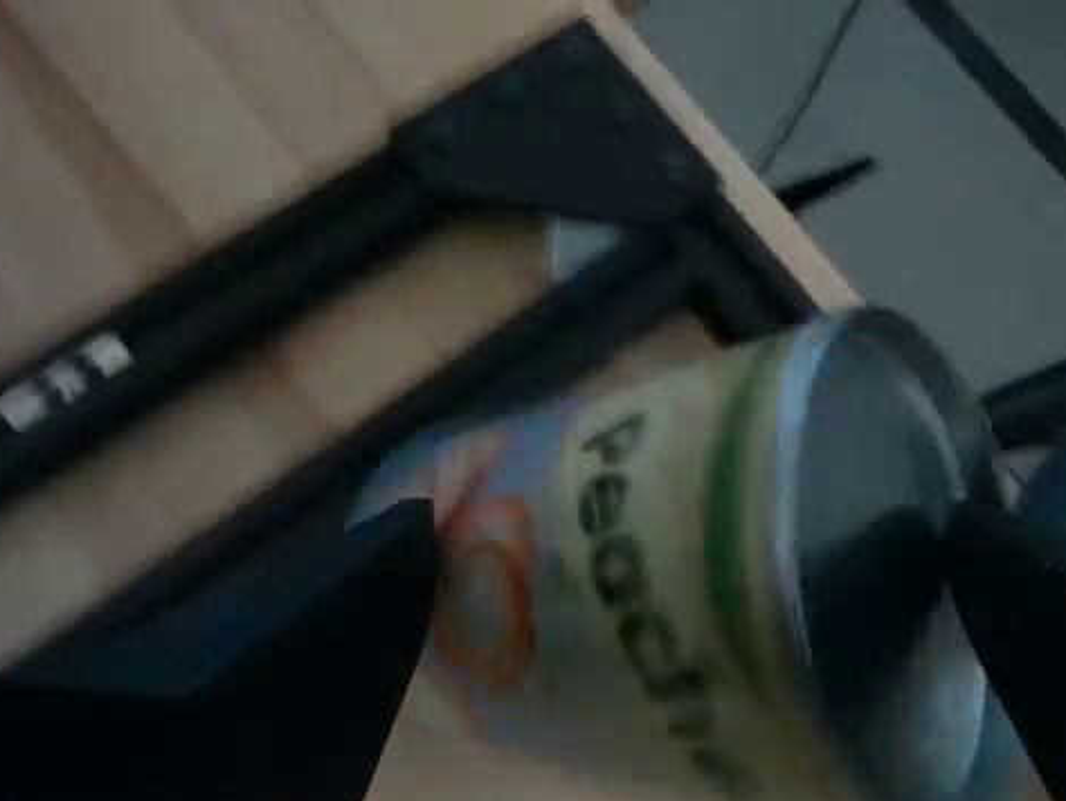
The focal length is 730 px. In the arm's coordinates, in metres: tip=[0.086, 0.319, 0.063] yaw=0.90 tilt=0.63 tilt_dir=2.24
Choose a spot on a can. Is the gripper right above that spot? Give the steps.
Can: pixel (725, 561)
Spot straight below the gripper: (704, 539)
Offset right in the image ≈ -0.003 m
Offset up in the image ≈ -0.005 m
Image right, in the arm's axes = (cos(yaw), sin(yaw)) = (cos(0.90), sin(0.90)) = (0.622, 0.783)
Image up, in the arm's axes = (-sin(yaw), cos(yaw)) = (-0.783, 0.622)
Move = offset right × image right + offset up × image up = -0.003 × (0.622, 0.783) + (-0.005) × (-0.783, 0.622) = (0.002, -0.005) m
Target = tip + move = (0.086, 0.319) + (0.002, -0.005) = (0.088, 0.314) m
Length of the move = √(0.002² + (-0.005)²) = 0.005 m
Lined up (within 0.02 m)? 0.005 < 0.02, so yes
